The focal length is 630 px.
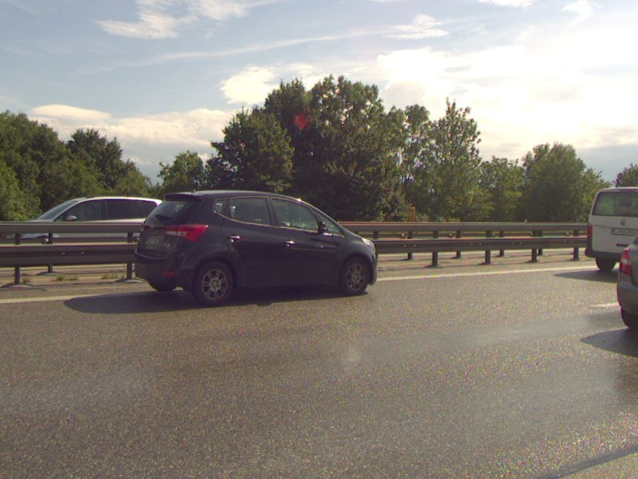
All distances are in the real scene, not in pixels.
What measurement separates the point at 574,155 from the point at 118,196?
45822mm

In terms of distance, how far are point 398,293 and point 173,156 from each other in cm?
3453

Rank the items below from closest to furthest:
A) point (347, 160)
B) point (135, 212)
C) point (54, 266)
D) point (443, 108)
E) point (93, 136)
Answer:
point (135, 212) < point (54, 266) < point (347, 160) < point (443, 108) < point (93, 136)

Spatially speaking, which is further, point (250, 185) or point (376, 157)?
point (376, 157)

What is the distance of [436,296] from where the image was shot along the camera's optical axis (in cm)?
1003

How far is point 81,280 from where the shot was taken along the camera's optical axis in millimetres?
10303

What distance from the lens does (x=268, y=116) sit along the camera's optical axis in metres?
43.1

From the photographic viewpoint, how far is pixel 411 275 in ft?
41.1

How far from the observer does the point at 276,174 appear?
4634 centimetres

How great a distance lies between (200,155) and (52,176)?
1952 centimetres

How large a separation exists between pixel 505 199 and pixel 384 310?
235 feet

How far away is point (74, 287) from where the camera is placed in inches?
372

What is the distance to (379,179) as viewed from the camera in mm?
45258

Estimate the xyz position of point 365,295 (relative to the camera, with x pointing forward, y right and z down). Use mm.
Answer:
(9899, 693, 817)

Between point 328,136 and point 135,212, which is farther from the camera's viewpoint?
point 328,136

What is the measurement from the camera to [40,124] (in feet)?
187

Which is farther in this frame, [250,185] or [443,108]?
[443,108]

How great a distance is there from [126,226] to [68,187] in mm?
53528

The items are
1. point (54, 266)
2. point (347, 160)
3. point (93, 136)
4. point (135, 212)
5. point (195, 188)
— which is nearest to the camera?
point (135, 212)

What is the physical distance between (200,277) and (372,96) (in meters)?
44.9

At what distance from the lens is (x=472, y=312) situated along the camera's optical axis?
8868mm

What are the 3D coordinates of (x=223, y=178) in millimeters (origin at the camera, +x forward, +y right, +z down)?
(41352, -6392, -3933)

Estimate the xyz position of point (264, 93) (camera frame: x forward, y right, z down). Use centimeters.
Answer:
(5035, -448, -1147)
